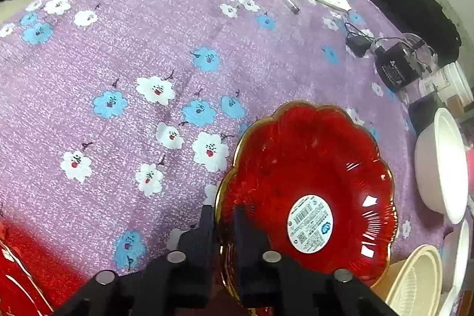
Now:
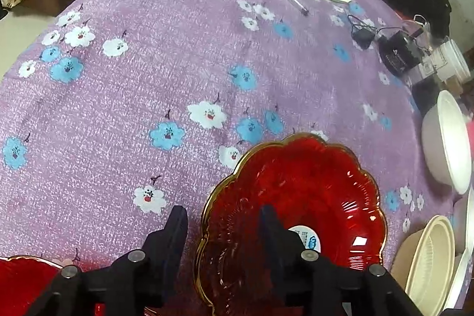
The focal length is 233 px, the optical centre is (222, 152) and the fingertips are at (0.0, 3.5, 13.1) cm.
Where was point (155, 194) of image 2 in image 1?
[82, 161]
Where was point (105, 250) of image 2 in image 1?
[25, 210]
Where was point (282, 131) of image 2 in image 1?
[244, 117]
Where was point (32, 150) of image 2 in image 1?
out of view
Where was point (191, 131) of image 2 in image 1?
[134, 102]
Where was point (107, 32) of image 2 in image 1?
[82, 4]
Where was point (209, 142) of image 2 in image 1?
[149, 116]
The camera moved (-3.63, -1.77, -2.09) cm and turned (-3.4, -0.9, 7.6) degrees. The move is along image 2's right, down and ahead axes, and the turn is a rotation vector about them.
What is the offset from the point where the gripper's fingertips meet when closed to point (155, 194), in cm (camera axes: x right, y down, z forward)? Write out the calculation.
Same point in image 1: (82, 161)
Lens distortion: too large to triangulate
Depth ≈ 14.0 cm
Right of the camera ≈ -4.2 cm
Down from the camera ≈ 2.6 cm
From the fingertips = (right, down, depth) - fingertips = (-4.2, 2.6, 14.0) - (0.0, 3.5, 13.1) = (-4.2, -0.9, 0.9) cm
Between the fingers? maybe
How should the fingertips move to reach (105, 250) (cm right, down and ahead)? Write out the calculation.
Same point in image 1: (25, 210)
Lens distortion: too large to triangulate
Depth ≈ 12.2 cm
Right of the camera ≈ -7.2 cm
Down from the camera ≈ 6.1 cm
From the fingertips = (right, down, depth) - fingertips = (-7.2, 6.1, 12.2) - (0.0, 3.5, 13.1) = (-7.2, 2.6, -0.9) cm
Between the fingers? no
